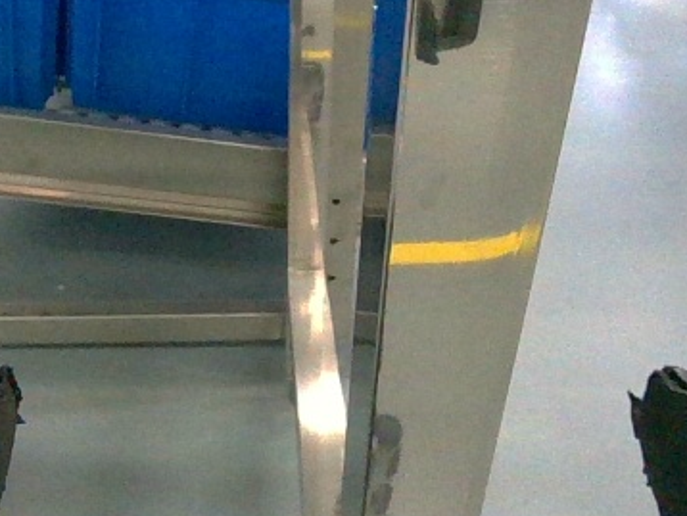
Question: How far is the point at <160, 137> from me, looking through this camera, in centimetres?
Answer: 82.0 centimetres

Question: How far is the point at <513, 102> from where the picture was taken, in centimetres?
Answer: 17.0 centimetres

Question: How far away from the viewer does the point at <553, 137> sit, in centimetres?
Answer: 17.6 centimetres

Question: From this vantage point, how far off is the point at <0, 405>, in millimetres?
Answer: 94 millimetres

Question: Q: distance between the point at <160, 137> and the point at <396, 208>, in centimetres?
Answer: 68.5 centimetres

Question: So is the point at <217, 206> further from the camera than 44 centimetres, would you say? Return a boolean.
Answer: true

